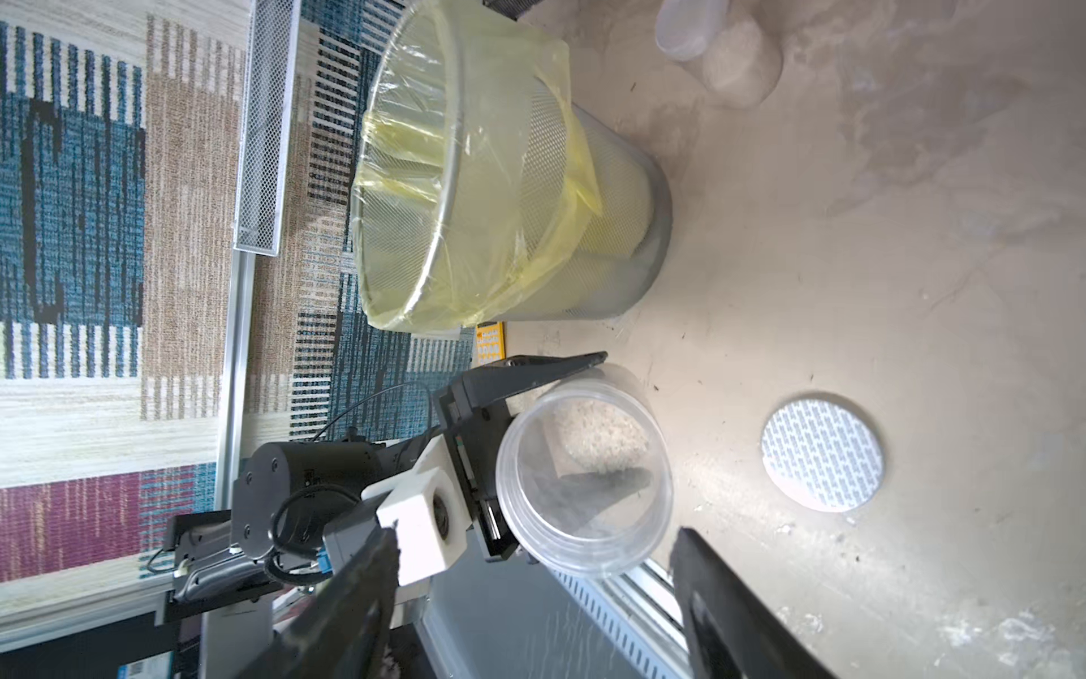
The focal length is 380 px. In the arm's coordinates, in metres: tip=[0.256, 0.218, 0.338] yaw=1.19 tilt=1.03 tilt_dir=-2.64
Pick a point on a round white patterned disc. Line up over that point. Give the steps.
Round white patterned disc: pixel (824, 454)
Spot straight below the gripper: (870, 442)
Gap right in the picture ≈ -0.030 m
Gap up in the picture ≈ -0.012 m
Picture right, in the arm's axes = (cos(yaw), sin(yaw)) = (cos(1.19), sin(1.19)) = (0.372, 0.928)
Picture up, in the arm's axes = (-sin(yaw), cos(yaw)) = (-0.928, 0.372)
Move = gap right × picture right + gap up × picture up = -0.030 × (0.372, 0.928) + (-0.012) × (-0.928, 0.372) = (0.000, -0.032) m
New position = tip + move = (0.256, 0.218) + (0.000, -0.032) = (0.256, 0.186) m
Distance to move = √(0.000² + (-0.032)²) = 0.032 m
Lined up before moving (within 0.02 m)? 0.032 ≥ 0.02, so no
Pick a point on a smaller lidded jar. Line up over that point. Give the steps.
Smaller lidded jar: pixel (733, 63)
Spot straight below the gripper: (870, 442)
Gap right in the picture ≈ -0.054 m
Gap up in the picture ≈ 0.292 m
Picture right, in the arm's axes = (cos(yaw), sin(yaw)) = (cos(1.19), sin(1.19)) = (0.372, 0.928)
Picture up, in the arm's axes = (-sin(yaw), cos(yaw)) = (-0.928, 0.372)
Move = gap right × picture right + gap up × picture up = -0.054 × (0.372, 0.928) + 0.292 × (-0.928, 0.372) = (-0.291, 0.059) m
New position = tip + move = (0.256, 0.218) + (-0.291, 0.059) = (-0.035, 0.277) m
Distance to move = √((-0.291)² + 0.059²) = 0.297 m
Lined up before moving (within 0.02 m)? 0.297 ≥ 0.02, so no
